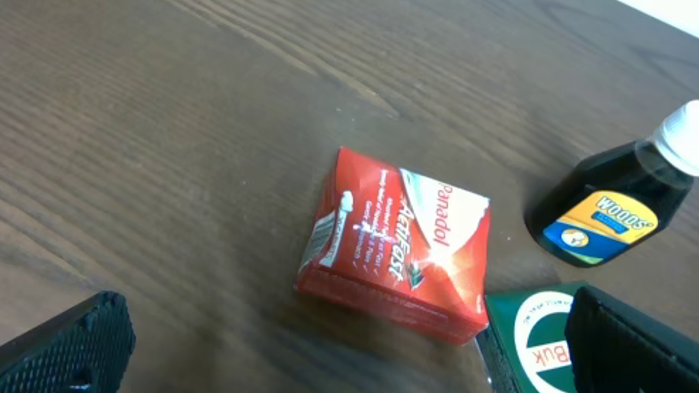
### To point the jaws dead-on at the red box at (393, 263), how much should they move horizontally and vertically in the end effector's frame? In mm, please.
right 25, down 63

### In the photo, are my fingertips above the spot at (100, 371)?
yes

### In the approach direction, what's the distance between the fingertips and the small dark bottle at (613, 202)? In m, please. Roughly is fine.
0.13

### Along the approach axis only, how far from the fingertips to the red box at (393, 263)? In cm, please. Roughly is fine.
9

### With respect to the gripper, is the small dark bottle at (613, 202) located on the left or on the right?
right

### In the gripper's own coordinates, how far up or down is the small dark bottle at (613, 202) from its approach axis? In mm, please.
down 54

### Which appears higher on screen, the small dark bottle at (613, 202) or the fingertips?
the small dark bottle at (613, 202)

